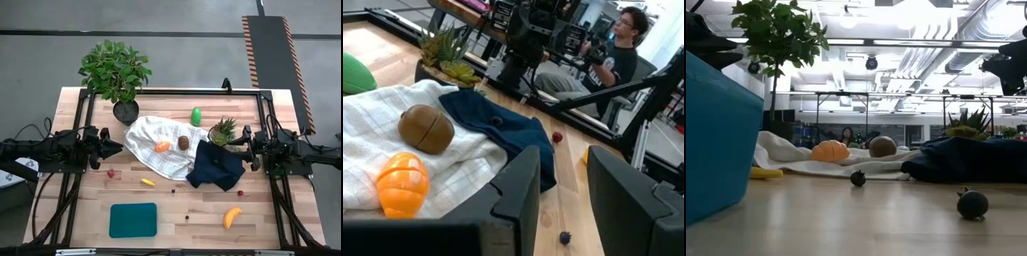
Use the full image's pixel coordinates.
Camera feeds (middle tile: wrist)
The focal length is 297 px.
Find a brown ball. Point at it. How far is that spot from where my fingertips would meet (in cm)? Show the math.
Where the fingertips would meet: pixel (568, 161), depth ≈ 11.0 cm
Brown ball: pixel (426, 128), depth ≈ 35.4 cm
Ahead = object depth - fingertip depth = 35.4 - 11.0 = 24.4 cm
Right of the fingertips ≈ -14.7 cm
Down from the fingertips ≈ 0.3 cm
Straight-line distance = √(ahead² + right² + down²) = √(24.4² + (-14.7)² + 0.3²) = 28.5 cm
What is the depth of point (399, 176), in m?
0.267
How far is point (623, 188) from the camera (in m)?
0.073
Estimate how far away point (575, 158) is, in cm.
62.9
